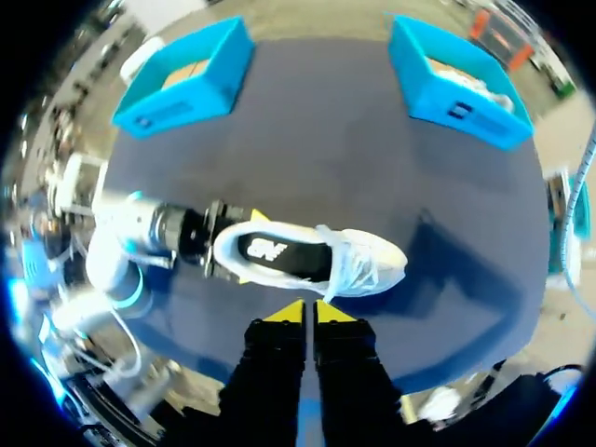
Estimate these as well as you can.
depth reading for the surface at x=145, y=272 (centimeters) = 35.9
the surface at x=283, y=131 compared to the surface at x=357, y=326, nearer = surface at x=357, y=326
the surface at x=145, y=272 / the surface at x=236, y=138 distance (centimeters) = 40.1
sensor-to-surface at x=153, y=208 distance (centimeters) = 24.8
